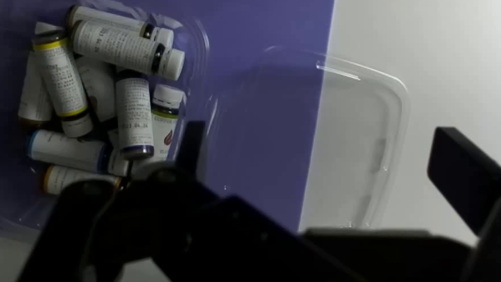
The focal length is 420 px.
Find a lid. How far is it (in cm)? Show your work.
Pixel: (168, 95)
Endpoints: (153, 92), (181, 101)
Size in the image = sqrt((181 - 153)^2 + (101 - 92)^2) = 29 px
Actual size ≈ 2.2 cm
Depth = focal length * actual size / size in the image = 420 * 2.2 / 29 = 31.9 cm
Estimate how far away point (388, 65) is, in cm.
34.5
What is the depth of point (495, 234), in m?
0.088
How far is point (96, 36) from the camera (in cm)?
28.9
